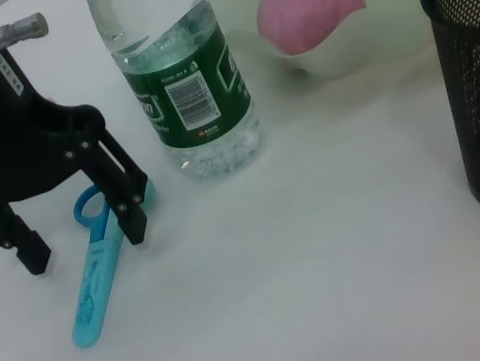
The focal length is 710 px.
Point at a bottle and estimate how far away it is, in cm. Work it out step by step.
Location: (159, 30)
Edge pixels: (109, 50), (209, 5)
Apparent span = √((209 - 109)² + (50 - 5)²) = 110 px
Physical span ≈ 5.7 cm
Depth = focal length · physical span / apparent span = 710 · 5.7 / 110 = 36.8 cm
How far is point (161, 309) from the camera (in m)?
0.359
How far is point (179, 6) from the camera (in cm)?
35.9
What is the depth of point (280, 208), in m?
0.378
